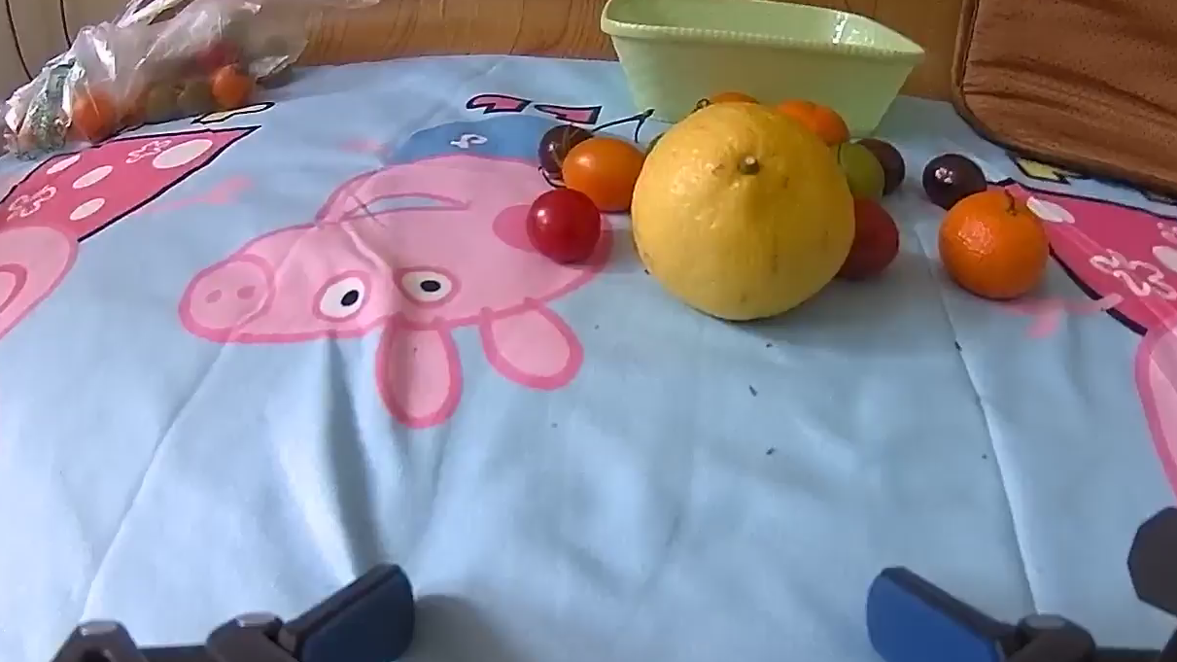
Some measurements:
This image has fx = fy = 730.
Am I right that the small red tomato near [564, 220] is wider than 6.5 centimetres? No.
What's the actual width across the yellow fruit near [742, 202]? (in centimeters) 6.4
Need the farther of the small red tomato near [564, 220] and the dark fruit near [952, 176] from the camera. dark fruit
Which is further off, the green bowl or the yellow fruit near [742, 202]? green bowl
Distance between the green bowl near [682, 49] and the yellow fruit near [742, 202] please
(in centimeters) 18.3
